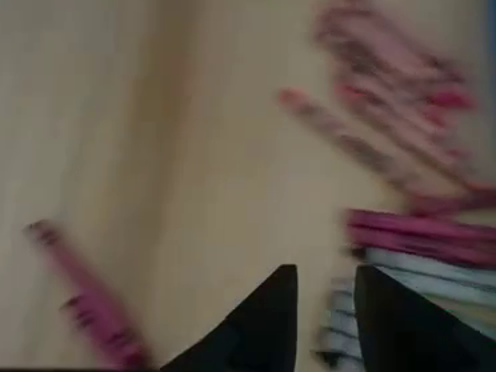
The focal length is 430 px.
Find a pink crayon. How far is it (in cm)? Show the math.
Position in the image: (96, 312)
Endpoints: (69, 310), (104, 285)
Span in pixels = sqrt((104 - 69)^2 + (310 - 285)^2) = 43 px
Actual span ≈ 1.9 cm
Distance = focal length * actual span / span in pixels = 430 * 1.9 / 43 = 19.0 cm
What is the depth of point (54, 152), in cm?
22.0
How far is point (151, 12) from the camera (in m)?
0.24
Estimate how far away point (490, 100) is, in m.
0.23
